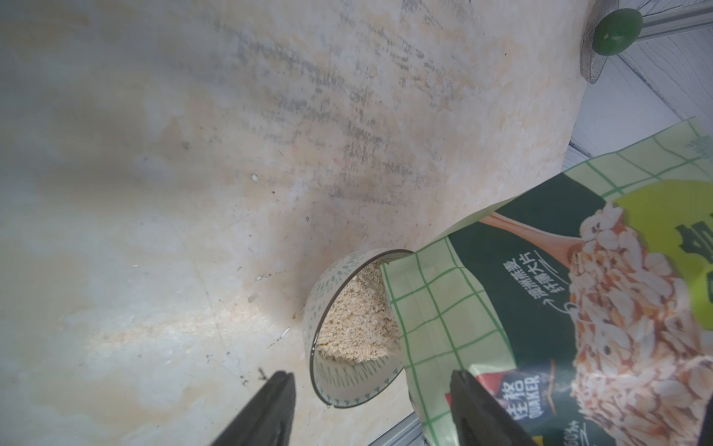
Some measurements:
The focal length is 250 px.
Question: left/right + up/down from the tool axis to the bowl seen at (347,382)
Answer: Left 1.4 centimeters, down 9.6 centimeters

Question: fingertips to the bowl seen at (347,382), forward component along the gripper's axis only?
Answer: 6.4 centimeters

